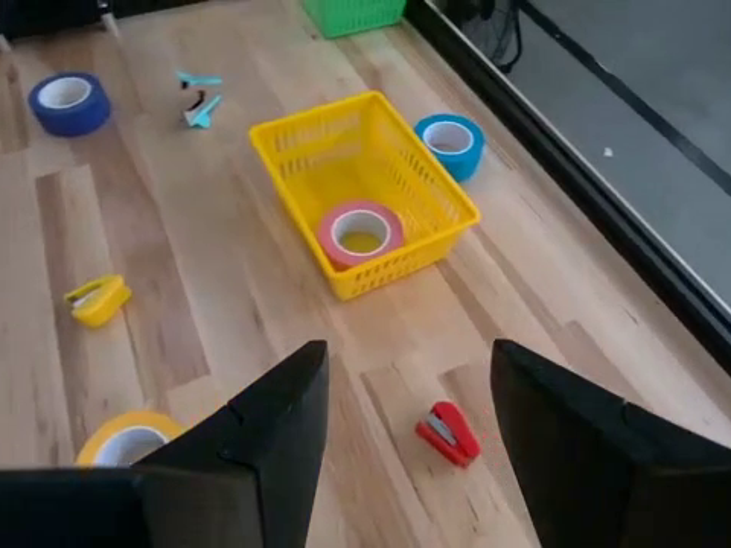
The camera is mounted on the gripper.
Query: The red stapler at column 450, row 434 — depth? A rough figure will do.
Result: roughly 29 centimetres
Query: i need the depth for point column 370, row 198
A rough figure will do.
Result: roughly 41 centimetres
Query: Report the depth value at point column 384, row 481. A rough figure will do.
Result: roughly 29 centimetres
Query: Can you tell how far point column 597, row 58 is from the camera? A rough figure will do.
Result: roughly 206 centimetres
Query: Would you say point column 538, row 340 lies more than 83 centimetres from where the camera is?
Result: no
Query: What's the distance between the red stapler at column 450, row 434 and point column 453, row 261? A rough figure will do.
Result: roughly 14 centimetres
